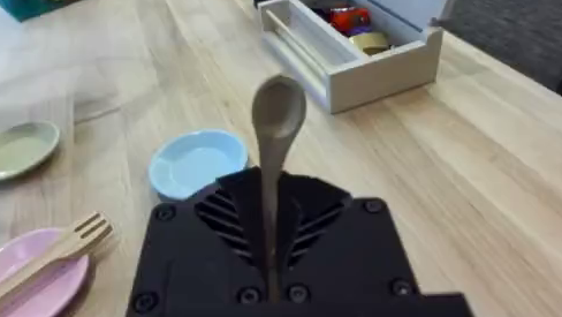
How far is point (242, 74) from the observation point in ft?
1.459

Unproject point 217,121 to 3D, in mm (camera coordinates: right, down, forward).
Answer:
(-59, -34, 385)

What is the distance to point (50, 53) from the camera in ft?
1.751

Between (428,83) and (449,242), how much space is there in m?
0.181

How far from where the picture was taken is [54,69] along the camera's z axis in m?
0.498

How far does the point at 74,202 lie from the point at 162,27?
0.316 meters

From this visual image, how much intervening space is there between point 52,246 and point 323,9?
0.360 meters

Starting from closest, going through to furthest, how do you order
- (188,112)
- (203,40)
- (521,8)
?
(188,112) → (203,40) → (521,8)

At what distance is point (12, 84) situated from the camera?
0.482 m

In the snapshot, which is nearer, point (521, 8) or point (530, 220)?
point (530, 220)

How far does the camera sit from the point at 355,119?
1.205ft

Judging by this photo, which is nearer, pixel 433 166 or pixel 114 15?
pixel 433 166

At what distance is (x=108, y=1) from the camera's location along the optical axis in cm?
65.6

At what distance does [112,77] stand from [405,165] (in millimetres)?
336

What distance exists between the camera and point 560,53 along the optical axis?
6.454ft

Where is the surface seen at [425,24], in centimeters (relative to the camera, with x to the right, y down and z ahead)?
(12.9, -11.9, 37.4)

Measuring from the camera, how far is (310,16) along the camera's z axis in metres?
0.438

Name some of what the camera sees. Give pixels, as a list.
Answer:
- pale wooden spoon [276,153]
